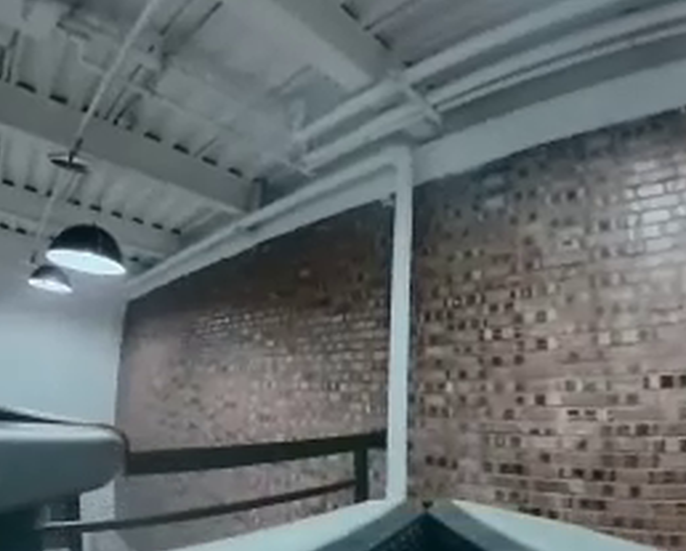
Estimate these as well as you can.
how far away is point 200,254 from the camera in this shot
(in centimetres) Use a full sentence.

Measured from the camera, point 200,254 is 411.9 cm away.

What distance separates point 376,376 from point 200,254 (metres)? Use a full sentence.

The straight-line distance between point 376,376 and point 200,254 is 2.644 m.

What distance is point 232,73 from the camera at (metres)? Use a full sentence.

The distance from the camera to point 232,73 is 2.276 m.

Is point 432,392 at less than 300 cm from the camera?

yes

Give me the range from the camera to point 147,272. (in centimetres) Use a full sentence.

The camera sees point 147,272 at a depth of 494.4 cm.

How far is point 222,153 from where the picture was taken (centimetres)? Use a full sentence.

Point 222,153 appears at a camera distance of 316.0 cm.

